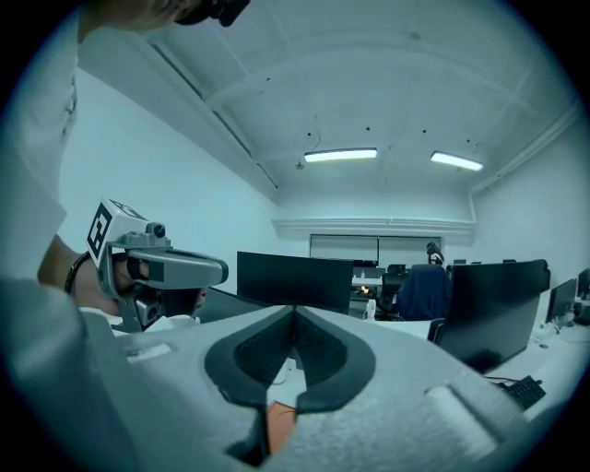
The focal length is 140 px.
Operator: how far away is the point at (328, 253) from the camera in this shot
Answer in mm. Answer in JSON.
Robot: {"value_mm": 3790}
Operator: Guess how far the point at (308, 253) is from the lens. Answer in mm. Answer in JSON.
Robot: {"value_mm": 3771}
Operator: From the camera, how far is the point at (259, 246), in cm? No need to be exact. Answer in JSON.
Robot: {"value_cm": 306}
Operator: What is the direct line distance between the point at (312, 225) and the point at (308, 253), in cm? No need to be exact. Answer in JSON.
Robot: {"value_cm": 81}
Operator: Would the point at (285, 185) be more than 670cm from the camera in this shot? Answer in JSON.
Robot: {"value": false}
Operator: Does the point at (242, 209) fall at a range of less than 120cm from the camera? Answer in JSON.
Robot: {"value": false}
